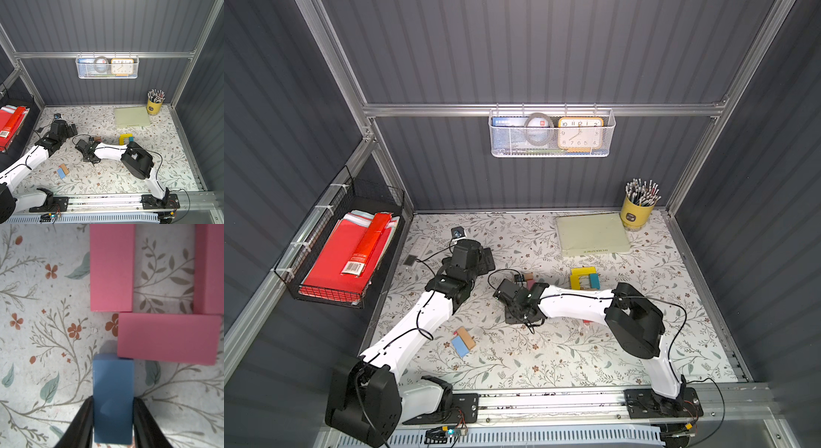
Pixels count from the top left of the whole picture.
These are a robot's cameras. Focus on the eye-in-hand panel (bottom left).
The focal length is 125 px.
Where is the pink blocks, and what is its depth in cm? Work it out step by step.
Pixel: (168, 338)
Opposite edges: (118, 336), (218, 340)
Apparent span = √((218 - 118)² + (340 - 336)²) = 100 px
Actual span ≈ 6.0 cm
Depth = focal length × actual span / apparent span = 125 × 6.0 / 100 = 7.5 cm
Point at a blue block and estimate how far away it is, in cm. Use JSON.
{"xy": [113, 375], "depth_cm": 8.7}
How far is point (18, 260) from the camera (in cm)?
10.9
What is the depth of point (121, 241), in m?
0.08
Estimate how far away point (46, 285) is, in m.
0.11
